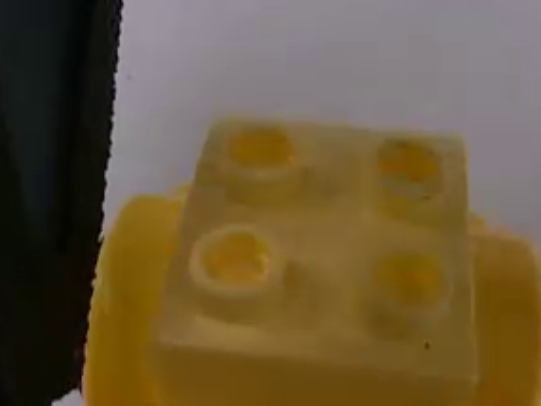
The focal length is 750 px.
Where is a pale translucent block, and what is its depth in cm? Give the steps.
Pixel: (319, 295)
Endpoints: (168, 274), (475, 306)
Size in the image = √((475 - 168)² + (306 - 274)²) = 309 px
Actual size ≈ 3.2 cm
Distance from the camera = focal length · actual size / size in the image = 750 · 3.2 / 309 = 7.8 cm
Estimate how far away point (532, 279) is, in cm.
8.9
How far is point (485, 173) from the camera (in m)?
0.140
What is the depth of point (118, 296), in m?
0.091
